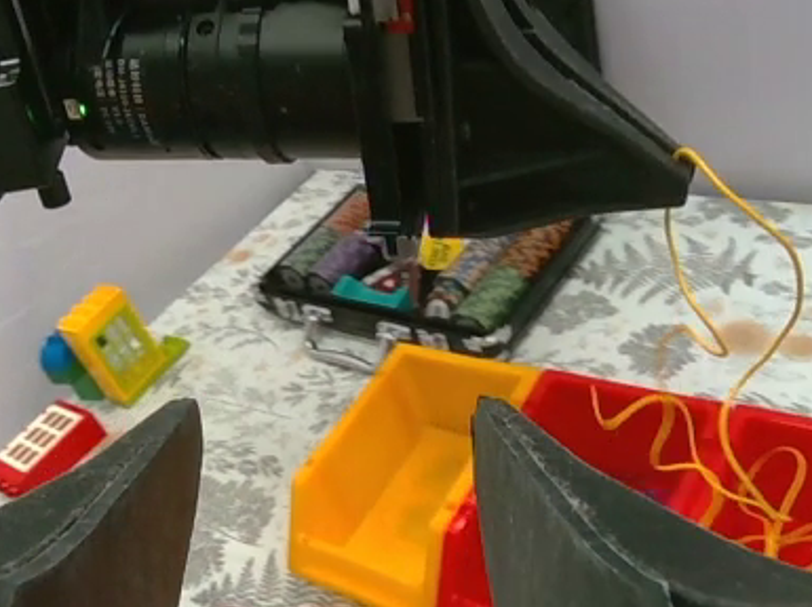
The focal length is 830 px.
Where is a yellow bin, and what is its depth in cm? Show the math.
Position in the image: (380, 487)
Opposite edges: (347, 596), (447, 352)
Apparent size = sqrt((447 - 347)**2 + (596 - 352)**2) = 264 px
True size ~ 18.3 cm
Distance = focal length * true size / apparent size = 830 * 18.3 / 264 = 57.5 cm
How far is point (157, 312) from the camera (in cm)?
101.6
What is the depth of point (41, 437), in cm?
78.2
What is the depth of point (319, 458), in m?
0.56
